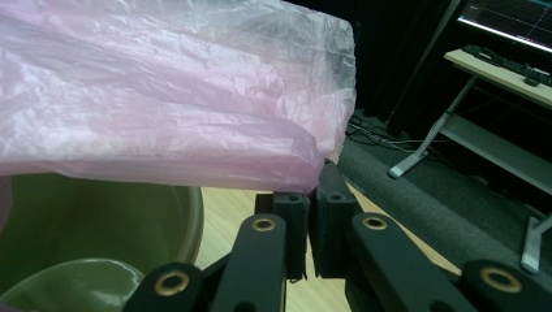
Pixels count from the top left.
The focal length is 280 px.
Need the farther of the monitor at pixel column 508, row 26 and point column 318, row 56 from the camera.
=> The monitor at pixel column 508, row 26
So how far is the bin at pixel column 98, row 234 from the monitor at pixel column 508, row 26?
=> 193 cm
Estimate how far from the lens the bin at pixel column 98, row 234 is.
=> 30 cm
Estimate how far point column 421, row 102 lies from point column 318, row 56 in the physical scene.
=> 213 cm
